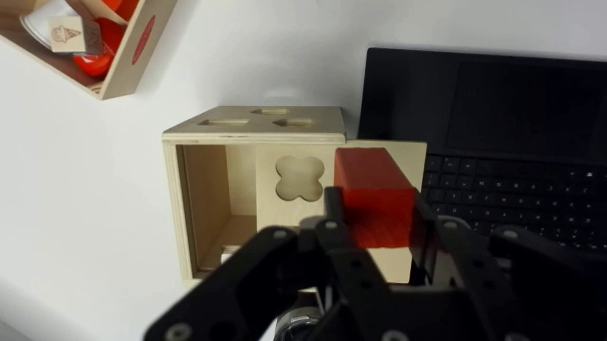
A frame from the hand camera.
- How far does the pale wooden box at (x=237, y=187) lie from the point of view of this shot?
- It's 41.7 cm away.
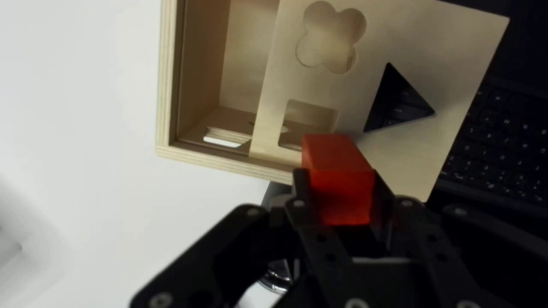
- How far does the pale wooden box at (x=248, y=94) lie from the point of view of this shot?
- It's 33.5 cm away.
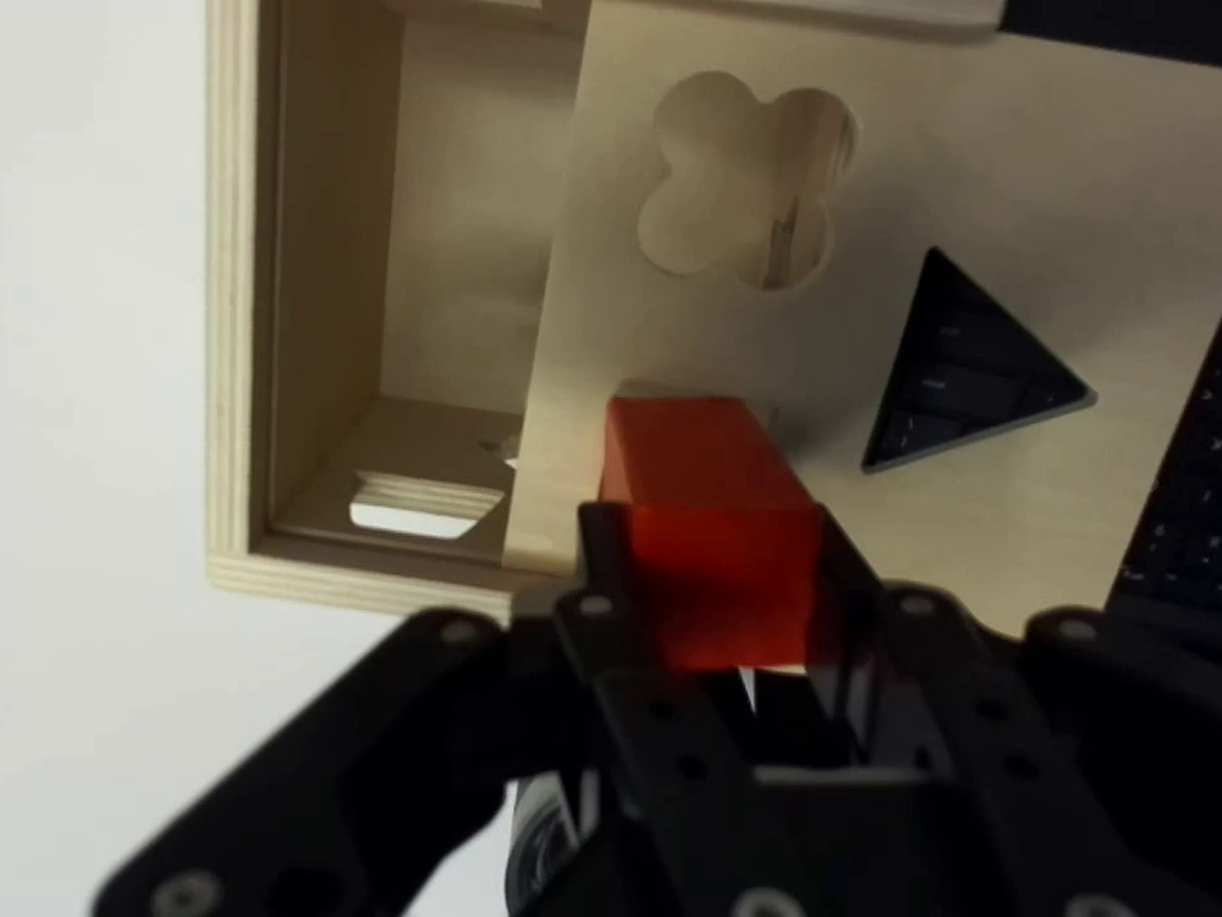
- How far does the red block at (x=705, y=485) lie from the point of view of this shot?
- It's 15.4 cm away.
